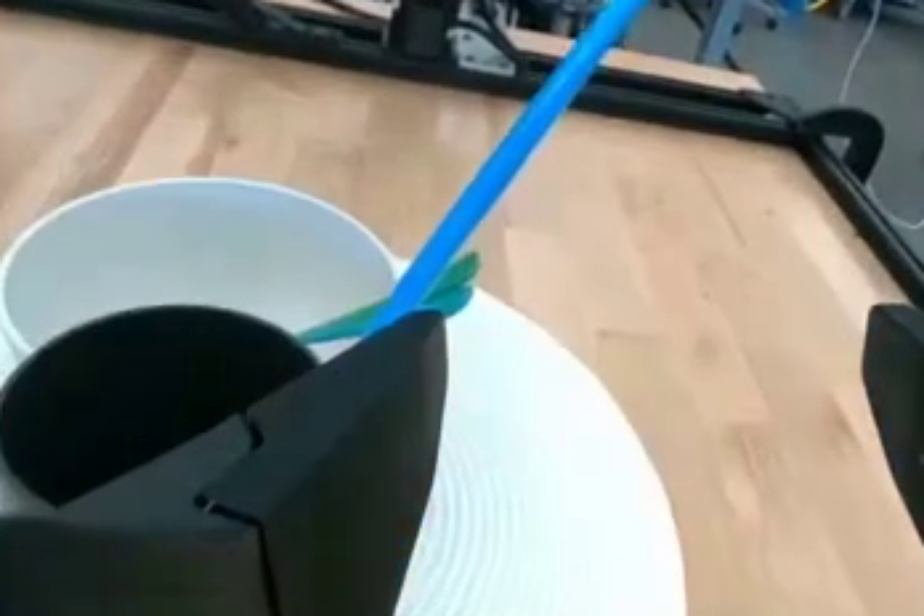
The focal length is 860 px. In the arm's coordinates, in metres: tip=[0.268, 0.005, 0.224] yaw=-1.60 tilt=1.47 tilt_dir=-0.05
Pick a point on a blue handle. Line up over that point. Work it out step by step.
Blue handle: at (527, 150)
Where the gripper would land: below the image
Offset right in the image ≈ -0.017 m
Offset up in the image ≈ 0.085 m
Image right, in the arm's axes = (cos(yaw), sin(yaw)) = (cos(-1.60), sin(-1.60)) = (-0.029, -1.000)
Image up, in the arm's axes = (-sin(yaw), cos(yaw)) = (1.000, -0.029)
Move = offset right × image right + offset up × image up = -0.017 × (-0.029, -1.000) + 0.085 × (1.000, -0.029) = (0.085, 0.015) m
Target = tip + move = (0.268, 0.005) + (0.085, 0.015) = (0.353, 0.020) m
Distance to move = √(0.085² + 0.015²) = 0.086 m
Lined up to begin with (within 0.02 m)? 0.086 ≥ 0.02, so no
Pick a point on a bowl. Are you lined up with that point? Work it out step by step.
Bowl: at (195, 245)
Where the gripper would land: below the image
Offset right in the image ≈ -0.150 m
Offset up in the image ≈ 0.245 m
Image right, in the arm's axes = (cos(yaw), sin(yaw)) = (cos(-1.60), sin(-1.60)) = (-0.029, -1.000)
Image up, in the arm's axes = (-sin(yaw), cos(yaw)) = (1.000, -0.029)
Move = offset right × image right + offset up × image up = -0.150 × (-0.029, -1.000) + 0.245 × (1.000, -0.029) = (0.249, 0.143) m
Target = tip + move = (0.268, 0.005) + (0.249, 0.143) = (0.517, 0.148) m
Distance to move = √(0.249² + 0.143²) = 0.287 m
Lined up (within 0.02 m)? 0.287 ≥ 0.02, so no
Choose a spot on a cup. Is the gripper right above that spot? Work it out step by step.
Cup: at (142, 410)
Where the gripper would land: below the image
Offset right in the image ≈ -0.108 m
Offset up in the image ≈ 0.096 m
Image right, in the arm's axes = (cos(yaw), sin(yaw)) = (cos(-1.60), sin(-1.60)) = (-0.029, -1.000)
Image up, in the arm's axes = (-sin(yaw), cos(yaw)) = (1.000, -0.029)
Move = offset right × image right + offset up × image up = -0.108 × (-0.029, -1.000) + 0.096 × (1.000, -0.029) = (0.099, 0.105) m
Target = tip + move = (0.268, 0.005) + (0.099, 0.105) = (0.367, 0.110) m
Distance to move = √(0.099² + 0.105²) = 0.144 m
Lined up (within 0.02 m)? 0.144 ≥ 0.02, so no
